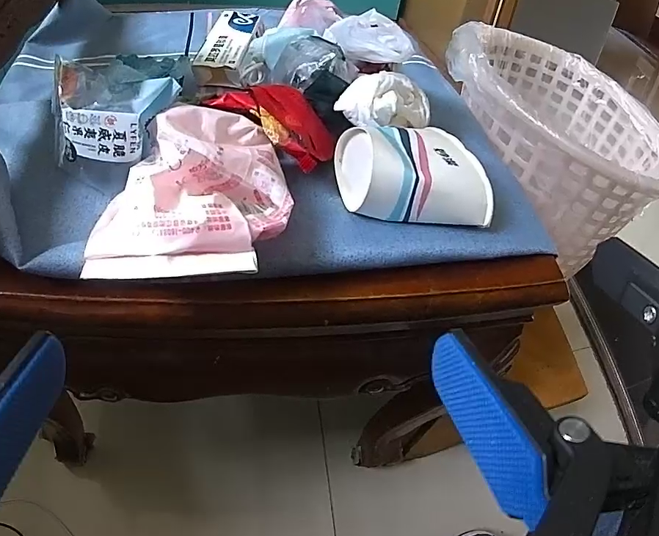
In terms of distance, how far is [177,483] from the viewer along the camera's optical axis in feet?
1.706

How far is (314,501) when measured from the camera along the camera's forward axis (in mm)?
552

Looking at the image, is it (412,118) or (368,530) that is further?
(368,530)

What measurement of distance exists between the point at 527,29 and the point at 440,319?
182.7 centimetres

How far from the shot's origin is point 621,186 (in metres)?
0.319

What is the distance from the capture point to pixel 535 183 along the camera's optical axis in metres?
0.368

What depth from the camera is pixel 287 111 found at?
278 mm

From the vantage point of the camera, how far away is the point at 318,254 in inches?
9.54

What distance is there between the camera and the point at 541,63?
1.620ft

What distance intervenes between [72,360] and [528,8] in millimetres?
1942

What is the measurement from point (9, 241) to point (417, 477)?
1.955ft

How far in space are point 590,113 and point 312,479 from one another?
1.979ft

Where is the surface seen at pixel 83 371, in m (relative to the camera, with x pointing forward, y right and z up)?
(0.255, -0.155, -0.072)

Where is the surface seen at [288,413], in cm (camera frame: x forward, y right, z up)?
(62.4, -5.3, -20.9)

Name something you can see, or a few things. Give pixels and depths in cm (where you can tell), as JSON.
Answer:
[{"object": "clear snack packet", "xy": [104, 119]}, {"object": "blue cushion", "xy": [31, 148], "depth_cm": 26.4}, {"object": "red wrapper", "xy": [284, 122], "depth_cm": 26.9}, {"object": "white lattice bin", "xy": [566, 134]}, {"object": "pink plastic bag", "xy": [192, 200], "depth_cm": 18.4}, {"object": "tipped white paper cup", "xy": [412, 175], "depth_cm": 25.1}]

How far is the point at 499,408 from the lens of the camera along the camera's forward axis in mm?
86

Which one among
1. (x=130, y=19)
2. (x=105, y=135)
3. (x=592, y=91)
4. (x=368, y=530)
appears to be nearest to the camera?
(x=105, y=135)

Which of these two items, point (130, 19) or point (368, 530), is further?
point (368, 530)
